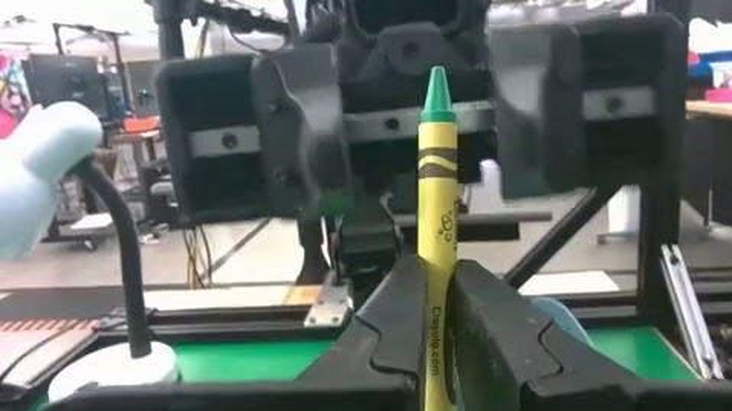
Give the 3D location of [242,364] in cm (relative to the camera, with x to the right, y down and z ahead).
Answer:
(-14.8, 19.1, 61.0)

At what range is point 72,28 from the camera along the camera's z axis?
4330mm

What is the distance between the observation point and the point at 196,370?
1.997ft

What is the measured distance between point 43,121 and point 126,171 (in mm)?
4362

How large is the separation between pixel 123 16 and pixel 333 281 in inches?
179.85

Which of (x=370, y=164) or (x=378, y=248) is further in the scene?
(x=378, y=248)

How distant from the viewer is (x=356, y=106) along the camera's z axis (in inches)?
7.43

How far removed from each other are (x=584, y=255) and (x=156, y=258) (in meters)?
2.99

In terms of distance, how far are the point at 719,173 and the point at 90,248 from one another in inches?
186.30

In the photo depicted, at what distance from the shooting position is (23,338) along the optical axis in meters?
2.72

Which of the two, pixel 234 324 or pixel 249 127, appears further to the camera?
pixel 234 324

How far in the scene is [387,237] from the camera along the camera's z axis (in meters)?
0.59

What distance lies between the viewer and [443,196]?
10.2cm

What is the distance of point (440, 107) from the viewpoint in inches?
4.11

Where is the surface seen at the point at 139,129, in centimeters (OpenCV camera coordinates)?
(-197.5, -67.3, 443.1)

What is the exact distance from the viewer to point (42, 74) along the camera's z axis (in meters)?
3.73

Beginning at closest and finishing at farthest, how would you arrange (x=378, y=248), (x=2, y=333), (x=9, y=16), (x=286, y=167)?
(x=286, y=167)
(x=378, y=248)
(x=2, y=333)
(x=9, y=16)
